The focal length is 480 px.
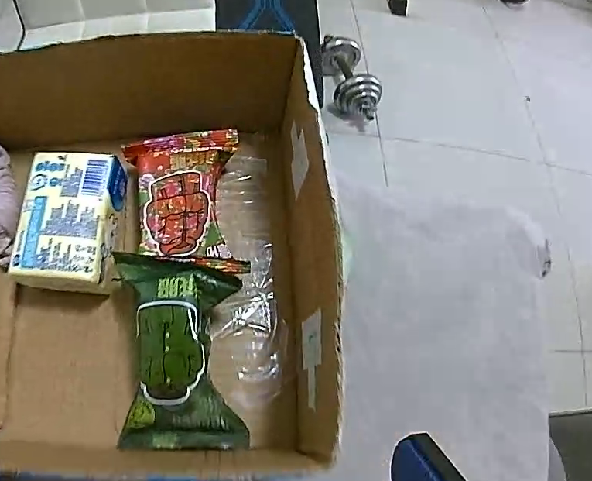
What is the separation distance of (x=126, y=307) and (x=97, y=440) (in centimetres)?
9.3

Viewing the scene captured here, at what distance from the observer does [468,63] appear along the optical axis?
1.521m

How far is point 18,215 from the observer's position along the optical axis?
295 millimetres

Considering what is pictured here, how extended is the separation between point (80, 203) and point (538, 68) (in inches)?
72.52

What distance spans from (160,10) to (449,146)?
87.9 cm

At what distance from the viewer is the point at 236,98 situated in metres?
0.330

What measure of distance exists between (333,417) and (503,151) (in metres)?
1.382

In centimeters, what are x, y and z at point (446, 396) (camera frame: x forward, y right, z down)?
(32.0, 11.2, 10.7)

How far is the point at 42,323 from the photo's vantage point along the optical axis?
11.60 inches

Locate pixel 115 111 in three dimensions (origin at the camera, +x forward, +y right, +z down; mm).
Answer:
(324, -127, -98)

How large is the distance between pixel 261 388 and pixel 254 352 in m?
0.024

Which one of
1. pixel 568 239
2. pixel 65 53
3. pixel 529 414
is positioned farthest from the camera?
pixel 568 239

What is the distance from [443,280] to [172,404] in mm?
218

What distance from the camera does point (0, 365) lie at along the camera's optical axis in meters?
0.275

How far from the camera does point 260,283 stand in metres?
0.325

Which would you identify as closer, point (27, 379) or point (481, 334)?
point (27, 379)

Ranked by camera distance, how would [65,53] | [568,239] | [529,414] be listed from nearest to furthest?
[65,53] < [529,414] < [568,239]

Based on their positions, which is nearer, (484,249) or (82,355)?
(82,355)

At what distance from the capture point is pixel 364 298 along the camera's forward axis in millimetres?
337

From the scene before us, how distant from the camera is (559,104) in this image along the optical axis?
1538 millimetres

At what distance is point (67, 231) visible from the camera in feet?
0.907

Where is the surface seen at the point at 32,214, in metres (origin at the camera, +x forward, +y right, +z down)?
(0.278, -0.170, -0.020)

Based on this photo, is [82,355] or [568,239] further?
[568,239]
